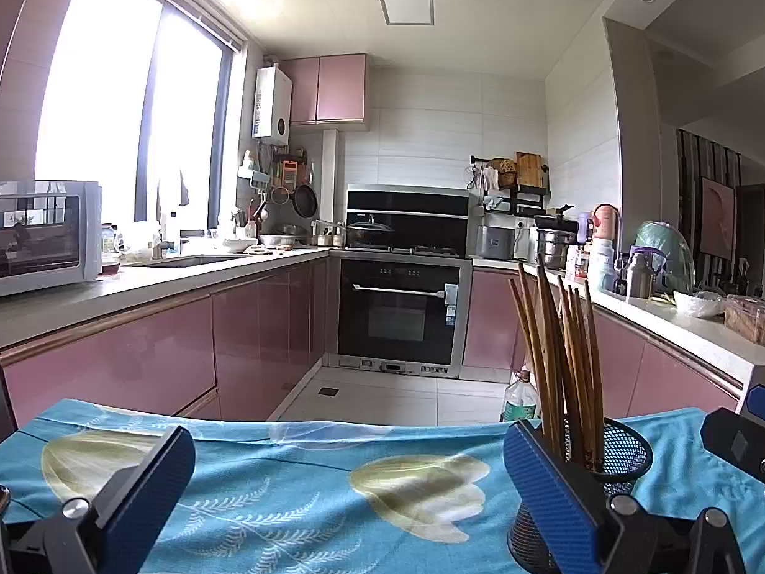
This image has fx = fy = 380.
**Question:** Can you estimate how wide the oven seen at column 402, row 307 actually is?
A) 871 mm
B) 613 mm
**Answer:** A)

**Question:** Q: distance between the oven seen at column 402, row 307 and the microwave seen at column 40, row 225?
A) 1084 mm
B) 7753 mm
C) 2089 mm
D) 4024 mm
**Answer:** C)

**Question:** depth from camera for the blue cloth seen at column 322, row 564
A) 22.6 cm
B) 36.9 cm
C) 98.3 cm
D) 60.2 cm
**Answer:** A)

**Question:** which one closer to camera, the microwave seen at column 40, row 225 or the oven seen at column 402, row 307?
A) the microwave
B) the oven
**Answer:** A)

